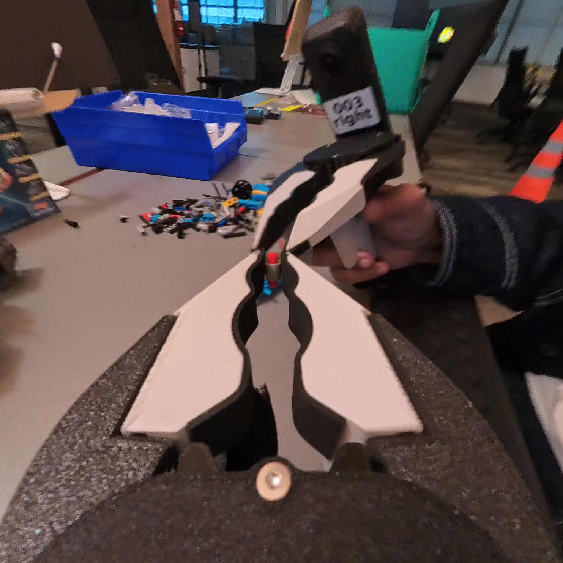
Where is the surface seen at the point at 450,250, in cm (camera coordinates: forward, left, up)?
(28.0, -15.3, 2.9)

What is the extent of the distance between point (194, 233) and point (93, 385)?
1.151 ft

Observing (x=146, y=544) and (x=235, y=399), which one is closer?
(x=146, y=544)

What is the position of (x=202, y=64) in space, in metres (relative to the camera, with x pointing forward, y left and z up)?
(3.811, 0.995, 2.714)

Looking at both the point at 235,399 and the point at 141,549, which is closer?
the point at 141,549

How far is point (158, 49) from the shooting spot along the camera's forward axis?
55.28 inches

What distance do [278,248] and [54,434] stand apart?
0.639 feet

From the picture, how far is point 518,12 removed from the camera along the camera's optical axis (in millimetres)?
4803

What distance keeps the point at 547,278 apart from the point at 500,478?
12.56 inches

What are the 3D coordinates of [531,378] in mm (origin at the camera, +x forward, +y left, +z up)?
(317, -256, -99)

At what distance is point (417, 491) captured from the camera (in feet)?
0.17

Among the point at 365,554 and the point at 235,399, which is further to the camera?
the point at 235,399

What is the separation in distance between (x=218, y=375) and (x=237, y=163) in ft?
2.08

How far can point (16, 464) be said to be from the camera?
7.01 inches

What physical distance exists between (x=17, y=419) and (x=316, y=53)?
321 mm

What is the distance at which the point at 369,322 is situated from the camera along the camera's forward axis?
0.09 metres

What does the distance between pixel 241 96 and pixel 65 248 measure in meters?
1.33

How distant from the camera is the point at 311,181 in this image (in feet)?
0.72

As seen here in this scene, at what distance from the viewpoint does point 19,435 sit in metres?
0.19

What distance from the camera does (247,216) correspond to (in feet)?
1.42

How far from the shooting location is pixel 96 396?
0.07 meters
